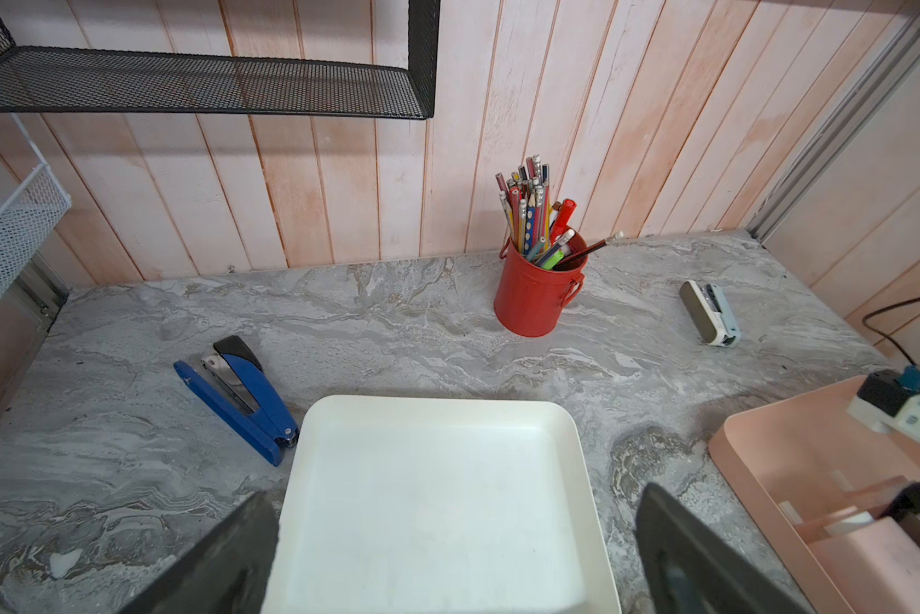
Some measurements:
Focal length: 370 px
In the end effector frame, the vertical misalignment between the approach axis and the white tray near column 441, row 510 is 23.2 centimeters down.
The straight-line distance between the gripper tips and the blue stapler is 33.0 centimeters.
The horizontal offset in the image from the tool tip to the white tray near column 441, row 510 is 1.3 centimeters to the left.
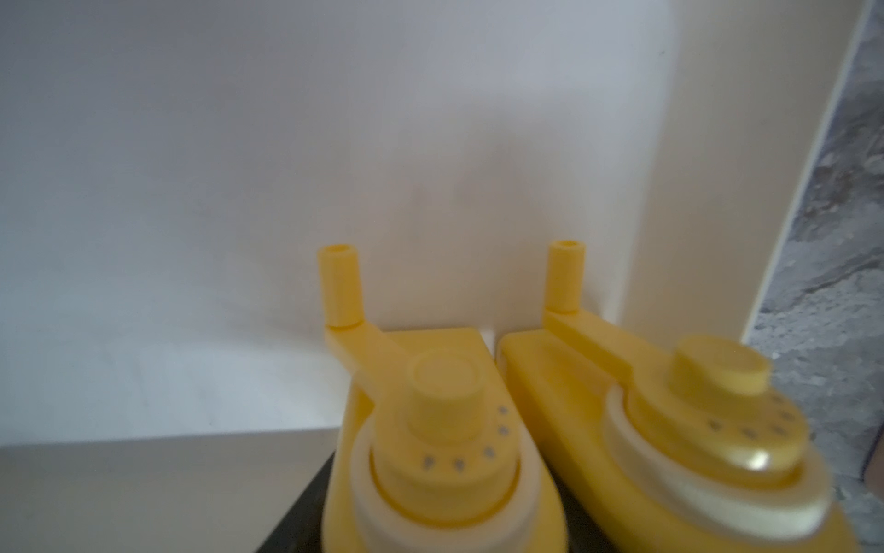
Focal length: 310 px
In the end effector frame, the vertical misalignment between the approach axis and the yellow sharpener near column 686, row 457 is 3.7 centimeters up.
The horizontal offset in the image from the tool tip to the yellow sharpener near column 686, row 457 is 4.5 centimeters to the right.
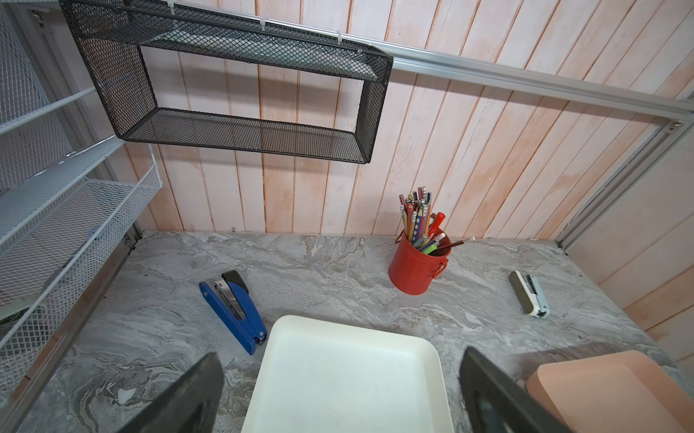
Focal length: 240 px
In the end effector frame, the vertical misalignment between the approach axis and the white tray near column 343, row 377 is 28.0 centimeters down.
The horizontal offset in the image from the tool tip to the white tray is 0.4 centimeters to the right.
